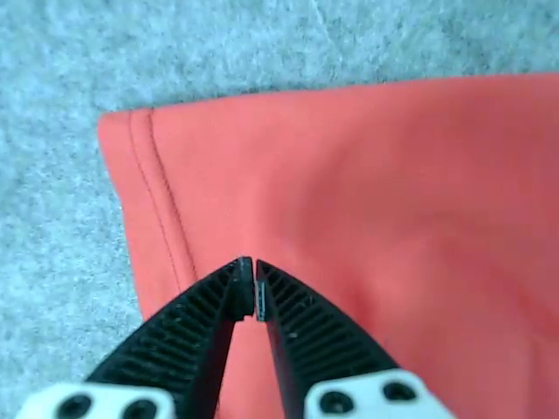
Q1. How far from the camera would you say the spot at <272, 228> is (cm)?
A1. 15.8 centimetres.

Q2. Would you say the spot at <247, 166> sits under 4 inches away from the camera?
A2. No.

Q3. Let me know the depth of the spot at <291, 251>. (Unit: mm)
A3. 159 millimetres.

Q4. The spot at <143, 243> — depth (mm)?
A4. 168 millimetres.

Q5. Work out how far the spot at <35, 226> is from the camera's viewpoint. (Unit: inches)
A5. 6.7 inches.

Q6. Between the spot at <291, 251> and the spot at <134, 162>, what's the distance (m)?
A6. 0.071 metres.

